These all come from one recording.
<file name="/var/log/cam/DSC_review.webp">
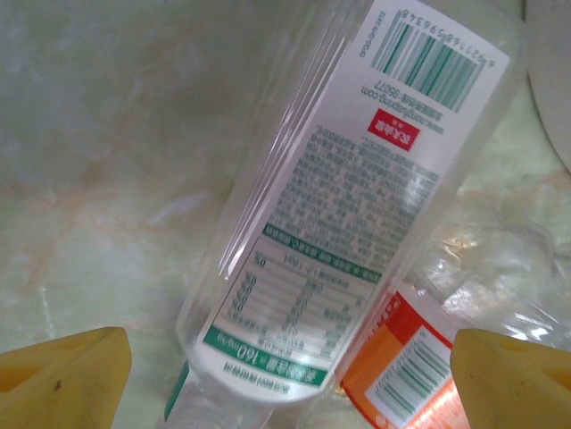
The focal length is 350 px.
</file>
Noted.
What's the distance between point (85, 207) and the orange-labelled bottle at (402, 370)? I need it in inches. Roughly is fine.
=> 6 inches.
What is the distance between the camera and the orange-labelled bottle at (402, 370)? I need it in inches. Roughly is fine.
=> 5 inches.
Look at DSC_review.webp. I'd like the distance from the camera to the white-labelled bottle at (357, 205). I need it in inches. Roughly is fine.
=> 4 inches.
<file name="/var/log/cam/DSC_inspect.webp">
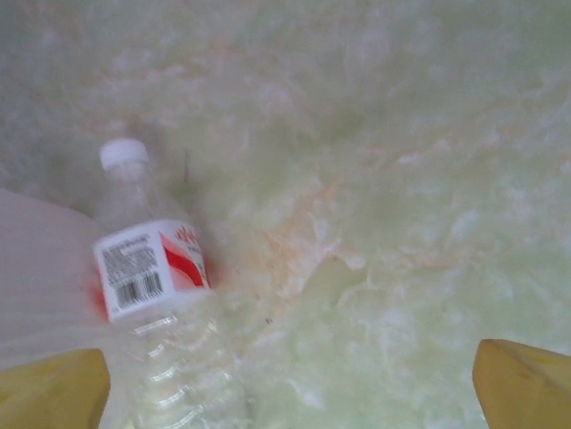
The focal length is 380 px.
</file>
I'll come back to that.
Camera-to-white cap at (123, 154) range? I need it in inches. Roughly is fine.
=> 10 inches.
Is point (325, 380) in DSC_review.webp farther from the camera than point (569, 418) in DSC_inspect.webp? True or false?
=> True.
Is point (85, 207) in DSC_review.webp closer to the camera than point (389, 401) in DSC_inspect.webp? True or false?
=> True.
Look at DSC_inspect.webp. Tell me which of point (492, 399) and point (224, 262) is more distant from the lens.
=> Point (224, 262).
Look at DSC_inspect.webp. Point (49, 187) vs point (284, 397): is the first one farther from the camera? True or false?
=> True.
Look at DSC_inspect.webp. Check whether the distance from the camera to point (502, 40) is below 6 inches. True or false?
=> False.
